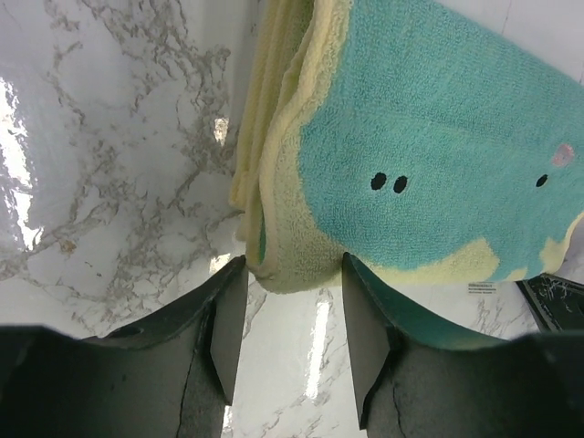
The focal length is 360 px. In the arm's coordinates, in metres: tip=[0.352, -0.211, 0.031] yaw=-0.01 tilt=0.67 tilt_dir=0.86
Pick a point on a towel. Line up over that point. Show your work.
Towel: at (408, 141)
Spot straight below the gripper: (293, 265)
Offset right in the image ~ 0.057 m
Offset up in the image ~ 0.046 m
Image right, in the arm's axes = (cos(yaw), sin(yaw)) = (cos(-0.01), sin(-0.01)) = (1.000, -0.010)
Image up, in the arm's axes = (-sin(yaw), cos(yaw)) = (0.010, 1.000)
Move = offset right * image right + offset up * image up = 0.057 * (1.000, -0.010) + 0.046 * (0.010, 1.000) = (0.057, 0.045) m
Target = tip + move = (0.352, -0.211) + (0.057, 0.045) = (0.409, -0.166) m
Length of the move = sqrt(0.057**2 + 0.045**2) = 0.073 m
Already lined up (within 0.02 m)? 0.073 >= 0.02, so no
